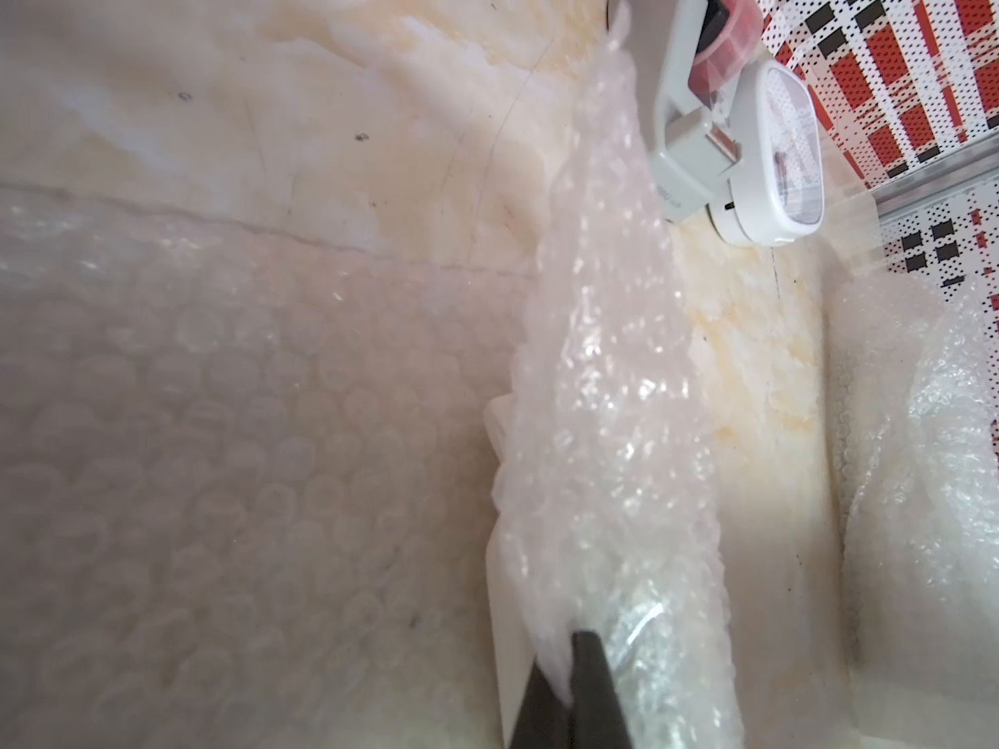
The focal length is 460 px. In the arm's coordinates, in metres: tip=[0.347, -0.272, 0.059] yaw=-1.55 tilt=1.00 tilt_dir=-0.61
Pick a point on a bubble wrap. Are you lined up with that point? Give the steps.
Bubble wrap: pixel (962, 685)
Going straight down, the gripper lands at: (446, 627)
Gap right in the picture ≈ 0.290 m
Gap up in the picture ≈ -0.053 m
Picture right, in the arm's axes = (cos(yaw), sin(yaw)) = (cos(-1.55), sin(-1.55)) = (0.021, -1.000)
Picture up, in the arm's axes = (-sin(yaw), cos(yaw)) = (1.000, 0.021)
Move = gap right × picture right + gap up × picture up = 0.290 × (0.021, -1.000) + (-0.053) × (1.000, 0.021) = (-0.047, -0.291) m
New position = tip + move = (0.347, -0.272) + (-0.047, -0.291) = (0.300, -0.563) m
Length of the move = √((-0.047)² + (-0.291)²) = 0.295 m
Lined up (within 0.02 m)? 0.295 ≥ 0.02, so no
